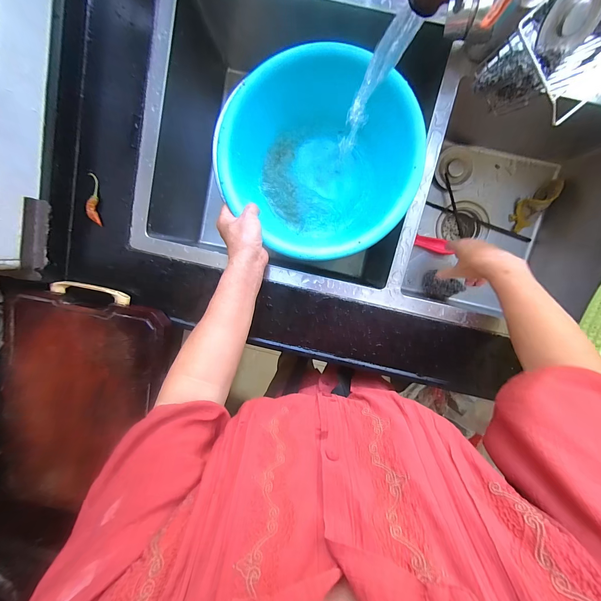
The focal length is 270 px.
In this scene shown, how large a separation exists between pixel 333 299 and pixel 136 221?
0.336 m

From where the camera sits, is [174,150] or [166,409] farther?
[174,150]

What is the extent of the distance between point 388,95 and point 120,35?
438 millimetres

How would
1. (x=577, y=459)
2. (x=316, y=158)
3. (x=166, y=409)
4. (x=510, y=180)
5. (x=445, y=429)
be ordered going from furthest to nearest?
(x=510, y=180), (x=316, y=158), (x=166, y=409), (x=445, y=429), (x=577, y=459)

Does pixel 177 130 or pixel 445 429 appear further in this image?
pixel 177 130

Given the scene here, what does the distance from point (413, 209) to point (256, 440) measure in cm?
37.5

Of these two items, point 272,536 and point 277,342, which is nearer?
point 272,536

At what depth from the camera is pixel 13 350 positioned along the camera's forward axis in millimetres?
453

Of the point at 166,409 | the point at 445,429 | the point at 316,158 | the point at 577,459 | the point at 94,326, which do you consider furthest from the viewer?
the point at 316,158

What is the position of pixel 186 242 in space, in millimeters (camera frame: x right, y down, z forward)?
(-252, -128, 607)

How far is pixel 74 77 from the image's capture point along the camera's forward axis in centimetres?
38.6

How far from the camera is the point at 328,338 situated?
451mm

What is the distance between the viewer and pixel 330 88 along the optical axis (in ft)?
1.501

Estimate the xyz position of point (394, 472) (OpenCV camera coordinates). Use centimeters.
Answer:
(7.9, 14.5, 23.1)

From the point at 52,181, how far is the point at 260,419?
448 millimetres

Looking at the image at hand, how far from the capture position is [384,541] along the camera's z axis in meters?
0.187

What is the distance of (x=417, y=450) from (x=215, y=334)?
0.836ft

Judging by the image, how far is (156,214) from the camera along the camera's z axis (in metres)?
0.466

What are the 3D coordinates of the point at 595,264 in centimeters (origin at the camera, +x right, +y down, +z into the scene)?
(50.0, -6.1, 46.4)

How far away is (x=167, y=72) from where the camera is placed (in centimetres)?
40.5

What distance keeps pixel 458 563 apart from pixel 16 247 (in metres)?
0.583

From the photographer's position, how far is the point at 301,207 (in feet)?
1.657

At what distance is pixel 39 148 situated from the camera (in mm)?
373
